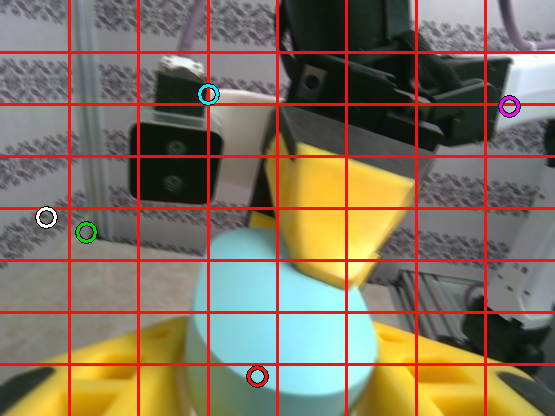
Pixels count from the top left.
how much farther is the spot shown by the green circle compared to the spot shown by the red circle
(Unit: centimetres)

Approximately 75.3 cm

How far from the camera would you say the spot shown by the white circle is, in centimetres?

Approximately 67.4 cm

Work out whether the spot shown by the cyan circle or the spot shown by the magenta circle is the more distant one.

The spot shown by the magenta circle

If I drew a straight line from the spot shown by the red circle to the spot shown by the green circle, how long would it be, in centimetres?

Approximately 87.3 cm

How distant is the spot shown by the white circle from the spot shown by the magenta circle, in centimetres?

Approximately 76.0 cm

